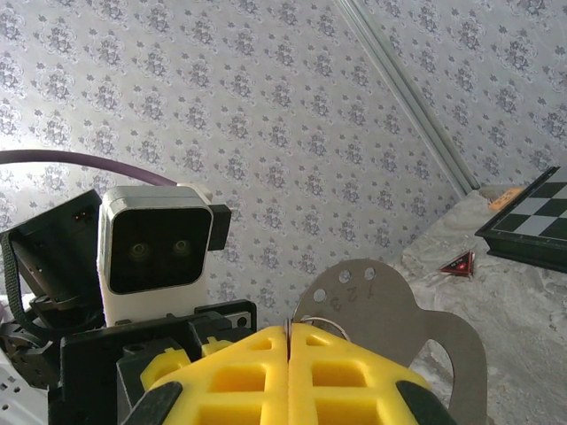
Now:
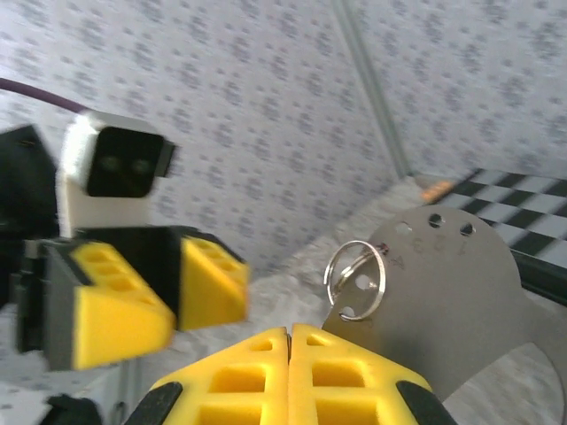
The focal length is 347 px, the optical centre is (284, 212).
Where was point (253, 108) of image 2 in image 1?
[300, 147]
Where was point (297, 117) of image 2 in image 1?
[344, 149]
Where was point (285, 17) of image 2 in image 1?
[319, 59]
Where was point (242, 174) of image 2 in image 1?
[298, 212]
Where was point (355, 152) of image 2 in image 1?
[410, 174]
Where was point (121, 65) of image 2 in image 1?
[178, 129]
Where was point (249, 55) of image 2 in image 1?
[290, 99]
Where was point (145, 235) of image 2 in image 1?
moved
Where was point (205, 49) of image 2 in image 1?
[250, 101]
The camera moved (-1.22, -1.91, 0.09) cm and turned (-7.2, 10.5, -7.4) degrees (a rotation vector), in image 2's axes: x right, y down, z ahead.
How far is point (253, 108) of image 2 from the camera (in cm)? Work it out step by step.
In image 1: (300, 147)
Lens distortion: small
Corrected for the turn = (300, 147) rotated by (7.2, -10.5, 7.4) degrees = (247, 99)
Parallax in y = 99 - 108 = -9 px, too small to triangulate
Depth by eye: about 72.6 cm
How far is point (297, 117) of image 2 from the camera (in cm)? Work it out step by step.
In image 1: (344, 149)
Lens distortion: small
Corrected for the turn = (344, 149) rotated by (7.2, -10.5, 7.4) degrees = (291, 109)
Parallax in y = 109 - 117 = -8 px, too small to triangulate
Depth by eye: about 76.4 cm
